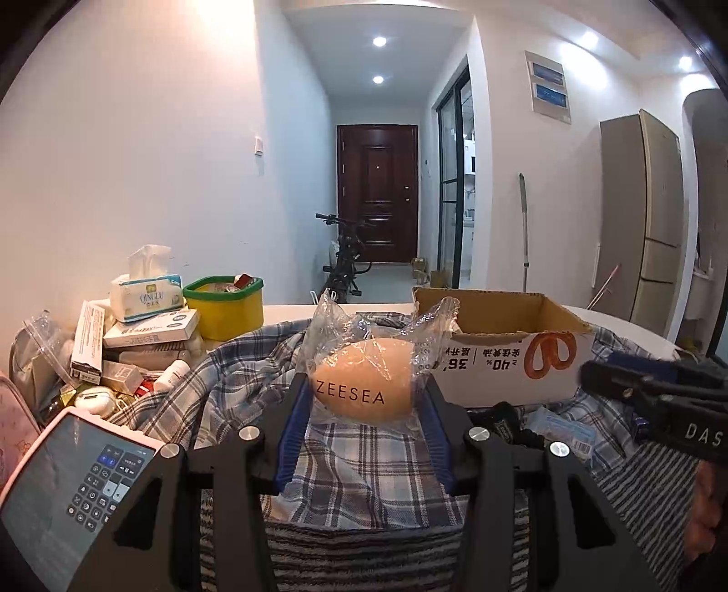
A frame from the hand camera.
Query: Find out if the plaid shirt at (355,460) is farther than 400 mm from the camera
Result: Nope.
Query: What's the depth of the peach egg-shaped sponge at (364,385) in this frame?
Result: 110 mm.
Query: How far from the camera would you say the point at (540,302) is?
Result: 354 mm.
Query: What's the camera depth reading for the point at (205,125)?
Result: 697 mm.
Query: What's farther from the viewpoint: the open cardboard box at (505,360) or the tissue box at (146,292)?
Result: The tissue box.
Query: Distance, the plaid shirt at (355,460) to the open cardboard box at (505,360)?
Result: 175 mm.
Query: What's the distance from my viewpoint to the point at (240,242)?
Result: 1096 mm.
